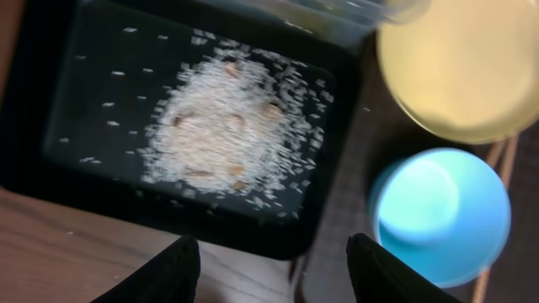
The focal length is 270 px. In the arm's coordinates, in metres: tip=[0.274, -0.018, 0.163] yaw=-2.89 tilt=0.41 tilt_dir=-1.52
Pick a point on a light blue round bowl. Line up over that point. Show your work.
Light blue round bowl: pixel (440, 209)
Going straight down, the gripper lands at: (255, 177)
Gap right in the picture: about 0.190 m
Gap up in the picture: about -0.033 m
Picture right, in the arm's axes = (cos(yaw), sin(yaw)) = (cos(-2.89), sin(-2.89)) = (-0.969, -0.249)
Picture up, in the arm's axes = (-sin(yaw), cos(yaw)) = (0.249, -0.969)
Move = gap right * picture right + gap up * picture up = 0.190 * (-0.969, -0.249) + (-0.033) * (0.249, -0.969) = (-0.192, -0.015) m
New position = tip + move = (0.274, -0.018) + (-0.192, -0.015) = (0.082, -0.033) m
Length of the move = sqrt((-0.192)^2 + (-0.015)^2) = 0.193 m
Already lined up (within 0.02 m)? 0.193 >= 0.02, so no
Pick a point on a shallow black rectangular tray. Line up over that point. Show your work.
Shallow black rectangular tray: pixel (59, 91)
Going straight down, the gripper lands at: (255, 177)
Gap right in the picture: about -0.180 m
Gap up in the picture: about 0.079 m
Picture right, in the arm's axes = (cos(yaw), sin(yaw)) = (cos(-2.89), sin(-2.89)) = (-0.969, -0.249)
Picture up, in the arm's axes = (-sin(yaw), cos(yaw)) = (0.249, -0.969)
Move = gap right * picture right + gap up * picture up = -0.180 * (-0.969, -0.249) + 0.079 * (0.249, -0.969) = (0.194, -0.032) m
New position = tip + move = (0.274, -0.018) + (0.194, -0.032) = (0.468, -0.050) m
Length of the move = sqrt(0.194^2 + (-0.032)^2) = 0.197 m
Already lined up (within 0.02 m)? 0.197 >= 0.02, so no
